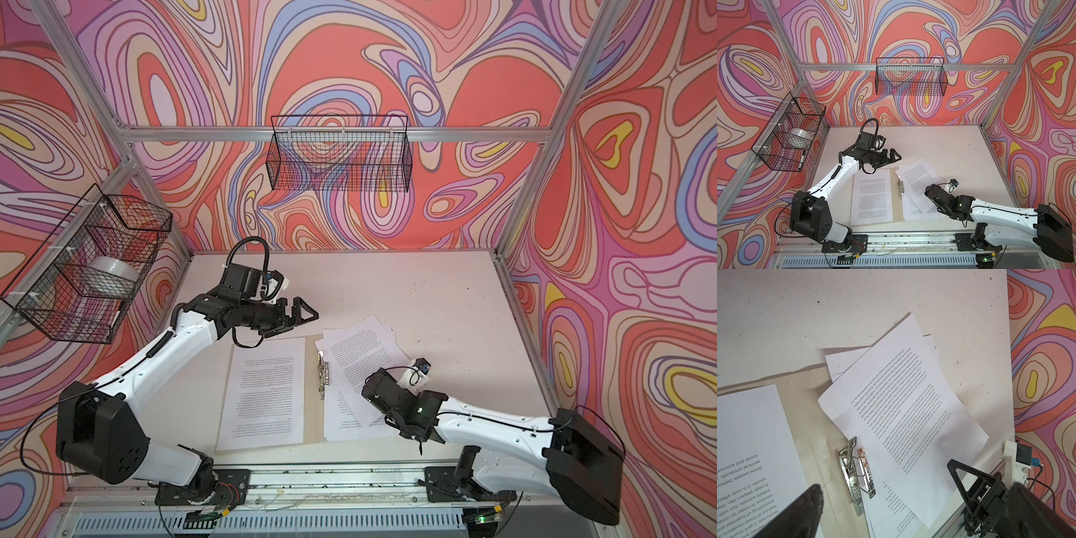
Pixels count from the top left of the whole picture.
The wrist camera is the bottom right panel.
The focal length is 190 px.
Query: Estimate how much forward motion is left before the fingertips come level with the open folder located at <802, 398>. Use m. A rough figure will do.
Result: around 0.13 metres
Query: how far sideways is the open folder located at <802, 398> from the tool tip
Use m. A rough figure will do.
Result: left: 0.13 metres
